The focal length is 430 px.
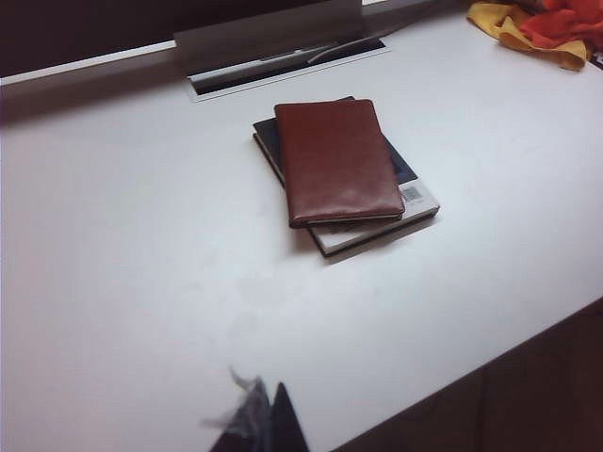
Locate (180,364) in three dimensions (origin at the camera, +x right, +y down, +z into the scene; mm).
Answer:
(-139, 148, 461)

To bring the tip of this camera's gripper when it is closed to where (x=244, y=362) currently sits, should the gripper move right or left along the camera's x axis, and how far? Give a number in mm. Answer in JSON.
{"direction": "left", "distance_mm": 62}

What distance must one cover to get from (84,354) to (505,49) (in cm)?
87.6

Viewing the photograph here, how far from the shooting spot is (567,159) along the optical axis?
678mm

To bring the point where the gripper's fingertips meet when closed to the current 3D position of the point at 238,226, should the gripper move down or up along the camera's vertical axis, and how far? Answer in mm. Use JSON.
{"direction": "up", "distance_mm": 39}

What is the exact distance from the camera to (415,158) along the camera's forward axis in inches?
25.96

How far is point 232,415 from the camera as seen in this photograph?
0.43 m

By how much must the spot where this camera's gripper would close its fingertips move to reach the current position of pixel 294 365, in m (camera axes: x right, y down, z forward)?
(-0.007, 0.114, 0.372)

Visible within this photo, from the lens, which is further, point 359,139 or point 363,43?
point 363,43

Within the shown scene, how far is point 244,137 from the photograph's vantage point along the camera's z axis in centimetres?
66.3

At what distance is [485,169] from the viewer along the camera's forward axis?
0.65 meters

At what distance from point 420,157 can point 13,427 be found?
1.982 feet

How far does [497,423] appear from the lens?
1.16 m

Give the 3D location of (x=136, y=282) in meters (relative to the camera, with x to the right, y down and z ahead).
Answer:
(-0.207, 0.067, 0.513)

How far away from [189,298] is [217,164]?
21.5cm

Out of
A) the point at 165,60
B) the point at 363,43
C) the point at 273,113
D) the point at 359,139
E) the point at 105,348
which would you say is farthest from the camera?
the point at 363,43

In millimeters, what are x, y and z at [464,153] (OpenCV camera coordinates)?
(242, -116, 672)

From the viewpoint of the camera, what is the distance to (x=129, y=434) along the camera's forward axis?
41.9 centimetres

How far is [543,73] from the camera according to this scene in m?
0.80

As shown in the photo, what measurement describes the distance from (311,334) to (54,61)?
0.60 metres

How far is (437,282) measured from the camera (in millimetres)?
538

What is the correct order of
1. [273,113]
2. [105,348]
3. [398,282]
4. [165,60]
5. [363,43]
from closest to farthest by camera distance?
1. [105,348]
2. [398,282]
3. [273,113]
4. [165,60]
5. [363,43]

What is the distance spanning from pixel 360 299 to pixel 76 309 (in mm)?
328

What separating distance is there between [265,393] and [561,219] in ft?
1.54

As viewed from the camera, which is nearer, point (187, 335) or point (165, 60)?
point (187, 335)

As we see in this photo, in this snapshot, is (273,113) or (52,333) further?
(273,113)

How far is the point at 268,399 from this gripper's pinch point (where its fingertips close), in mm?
378
